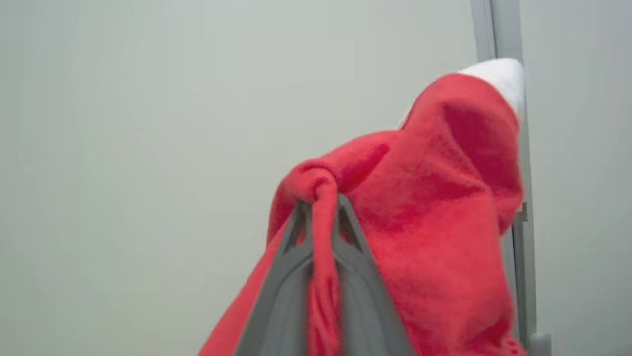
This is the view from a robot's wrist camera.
Give me the depth of point x=195, y=283. Measure in cm. Tell me briefly. -> Approximately 56.6 centimetres.
is the camera less than 100 centimetres away from point x=570, y=115
(yes/no) -> Yes.
What distance is point x=526, y=14 from the camera at in cm? Tell me briefly. -> Maybe 44.7 centimetres.
Find the depth of point x=201, y=318. Measure in cm. Tell me briefly. -> About 58.2 centimetres from the camera.
Give me the depth of point x=81, y=232. Measure in cm. Tell me briefly. -> Depth: 55.4 centimetres.
How far away from the viewer does point x=480, y=54 sit in cm? Answer in a sentence. -> It's 46.1 centimetres away.
I'm checking: point x=587, y=194 further than 20 centimetres from the camera? (yes/no) -> Yes.
